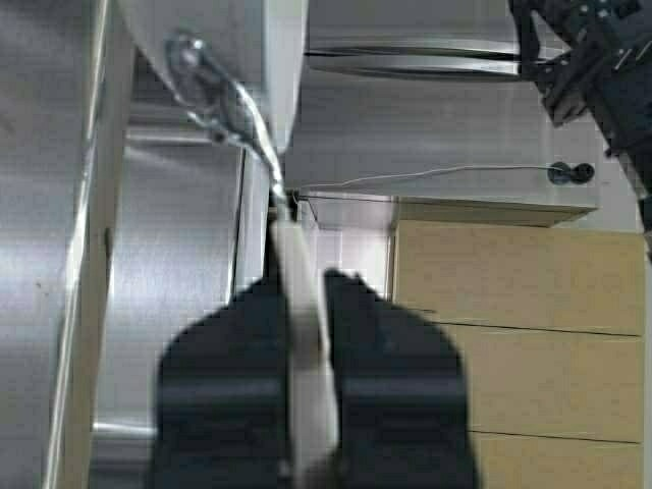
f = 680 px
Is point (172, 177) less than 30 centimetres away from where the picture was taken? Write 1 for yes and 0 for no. 0
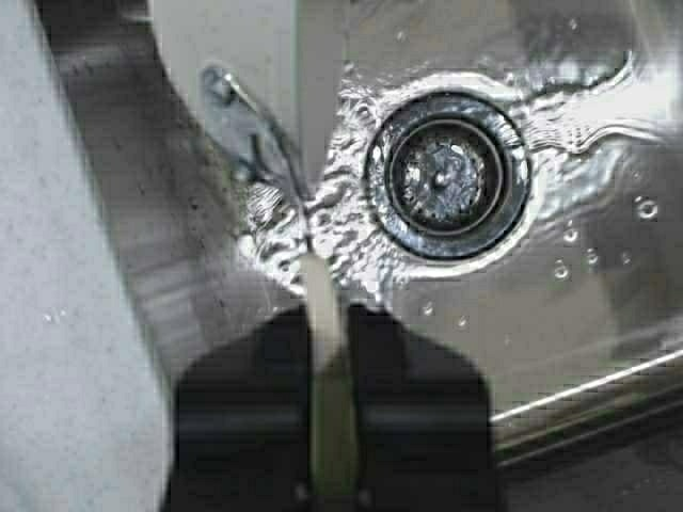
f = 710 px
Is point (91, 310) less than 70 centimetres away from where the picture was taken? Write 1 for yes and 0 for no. 1
